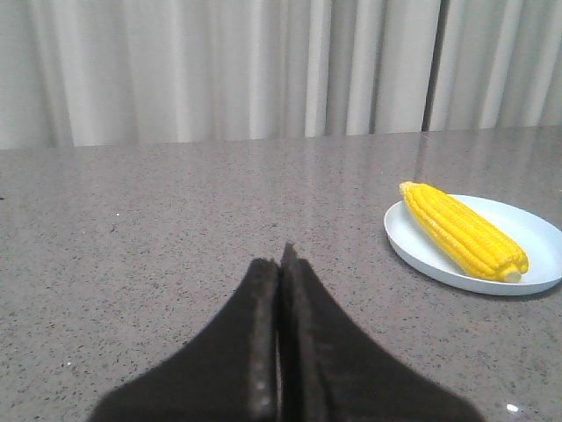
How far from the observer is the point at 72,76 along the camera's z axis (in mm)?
719

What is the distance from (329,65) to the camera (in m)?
0.806

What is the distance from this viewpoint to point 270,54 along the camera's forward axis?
2.516 ft

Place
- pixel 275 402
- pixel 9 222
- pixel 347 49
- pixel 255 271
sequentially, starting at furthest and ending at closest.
pixel 347 49
pixel 9 222
pixel 255 271
pixel 275 402

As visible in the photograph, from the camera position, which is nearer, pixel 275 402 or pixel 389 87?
pixel 275 402

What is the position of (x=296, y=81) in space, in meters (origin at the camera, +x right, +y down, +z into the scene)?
(0.027, -0.206, 0.806)

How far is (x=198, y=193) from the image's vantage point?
1.906 ft

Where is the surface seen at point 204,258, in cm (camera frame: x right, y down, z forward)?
(-7.9, 6.8, 43.7)

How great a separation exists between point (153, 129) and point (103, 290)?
46.0 centimetres

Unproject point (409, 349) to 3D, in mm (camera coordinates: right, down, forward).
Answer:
(97, 120, 329)

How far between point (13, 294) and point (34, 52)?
486 millimetres

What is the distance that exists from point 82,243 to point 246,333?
1.431 feet

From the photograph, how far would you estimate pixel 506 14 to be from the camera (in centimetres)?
81.4

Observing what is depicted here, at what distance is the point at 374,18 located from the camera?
30.56 inches

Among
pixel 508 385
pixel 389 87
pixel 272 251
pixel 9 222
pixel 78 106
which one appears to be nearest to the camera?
pixel 508 385

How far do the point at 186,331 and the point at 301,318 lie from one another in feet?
0.924

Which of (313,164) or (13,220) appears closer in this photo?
(13,220)

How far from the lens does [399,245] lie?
42.4 centimetres

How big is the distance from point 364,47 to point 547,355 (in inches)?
24.04

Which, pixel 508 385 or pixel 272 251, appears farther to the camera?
pixel 272 251

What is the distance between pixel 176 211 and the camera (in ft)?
1.752

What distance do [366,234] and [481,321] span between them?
15.7cm

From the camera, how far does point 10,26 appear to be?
0.680 meters
